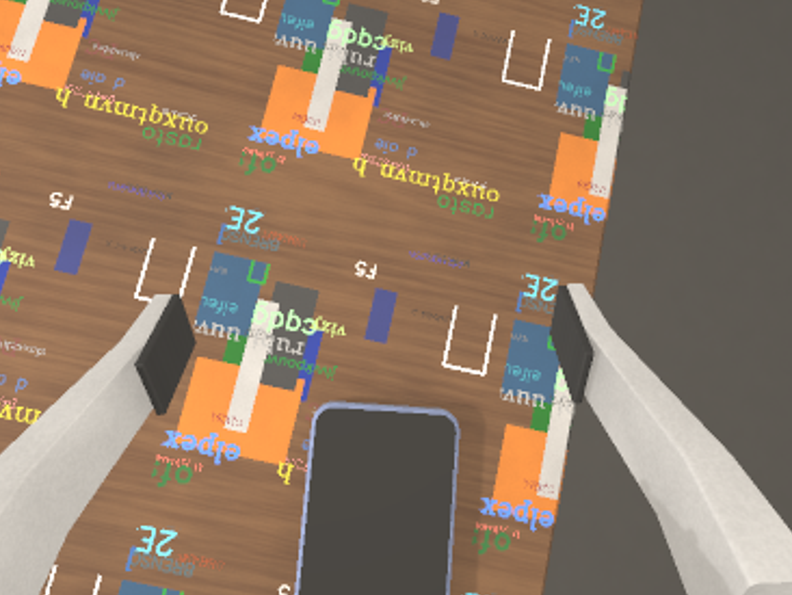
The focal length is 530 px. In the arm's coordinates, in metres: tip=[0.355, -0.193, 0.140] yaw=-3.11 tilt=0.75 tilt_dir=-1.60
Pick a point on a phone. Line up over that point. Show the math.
Phone: pixel (377, 511)
Where the gripper would land if it went straight down: (374, 317)
Error right in the picture ≈ 0.000 m
Error up in the picture ≈ -0.091 m
Picture right, in the arm's axes = (cos(yaw), sin(yaw)) = (cos(-3.11), sin(-3.11)) = (-1.000, -0.032)
Picture up, in the arm's axes = (-sin(yaw), cos(yaw)) = (0.032, -1.000)
Move = error right × picture right + error up × picture up = 0.000 × (-1.000, -0.032) + (-0.091) × (0.032, -1.000) = (-0.003, 0.091) m
Target = tip + move = (0.355, -0.193) + (-0.003, 0.091) = (0.352, -0.102) m
Length of the move = √((-0.003)² + 0.091²) = 0.091 m
Lined up to begin with (within 0.02 m)? 0.091 ≥ 0.02, so no
